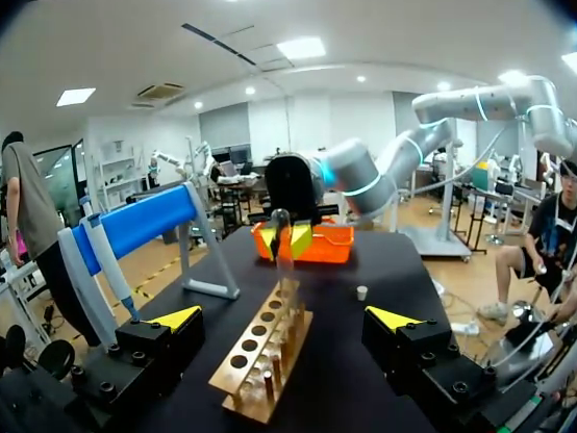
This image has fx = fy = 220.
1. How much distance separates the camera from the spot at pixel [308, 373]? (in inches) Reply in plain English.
Somewhere near 11.0 inches.
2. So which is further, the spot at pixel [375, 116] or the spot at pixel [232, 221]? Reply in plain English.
Probably the spot at pixel [375, 116].
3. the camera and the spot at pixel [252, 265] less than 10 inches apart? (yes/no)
no
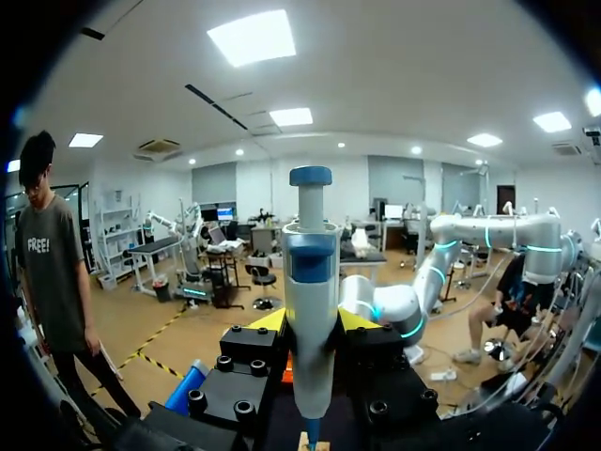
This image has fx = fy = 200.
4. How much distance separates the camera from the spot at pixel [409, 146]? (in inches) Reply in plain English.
Somewhere near 146.8 inches.
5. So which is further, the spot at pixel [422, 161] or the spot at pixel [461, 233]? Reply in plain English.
Probably the spot at pixel [422, 161].
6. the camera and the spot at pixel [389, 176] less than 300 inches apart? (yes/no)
yes
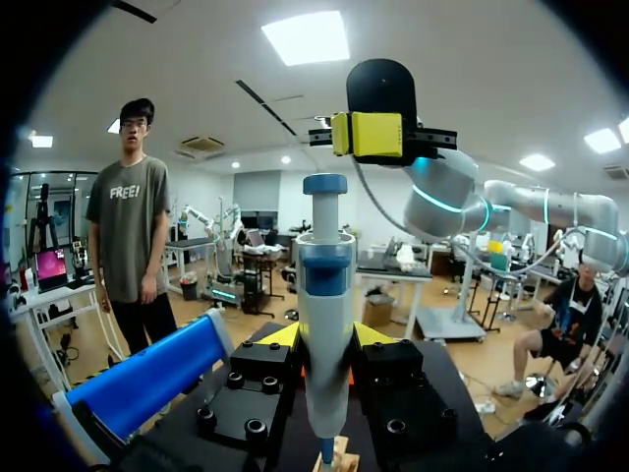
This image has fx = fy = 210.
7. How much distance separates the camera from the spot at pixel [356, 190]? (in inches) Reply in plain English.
Somewhere near 200.0 inches.
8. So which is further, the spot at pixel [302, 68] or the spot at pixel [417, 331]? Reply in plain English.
Probably the spot at pixel [417, 331].
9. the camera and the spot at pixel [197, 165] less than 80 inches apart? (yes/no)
no
